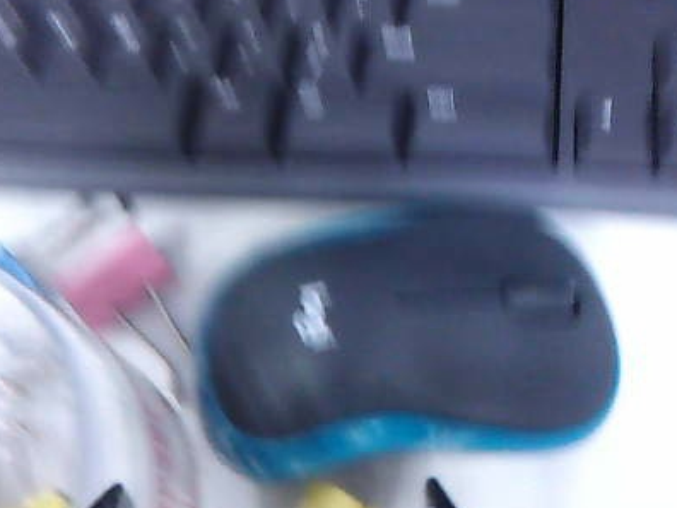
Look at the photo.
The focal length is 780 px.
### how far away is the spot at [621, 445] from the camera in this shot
181 millimetres

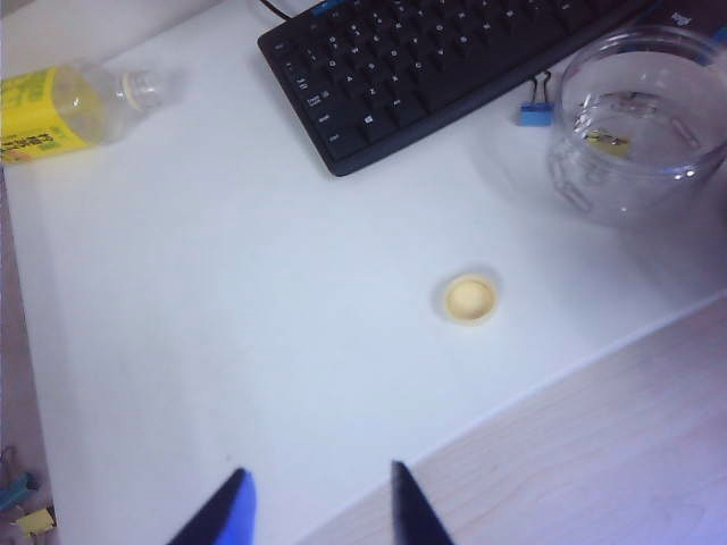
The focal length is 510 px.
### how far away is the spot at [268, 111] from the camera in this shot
430 millimetres

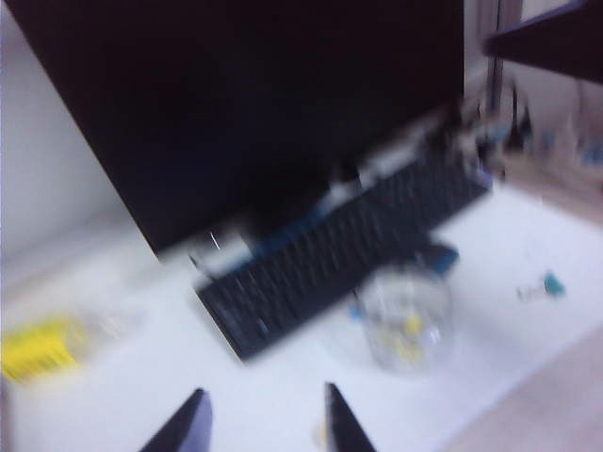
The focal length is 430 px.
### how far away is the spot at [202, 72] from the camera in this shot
475 millimetres

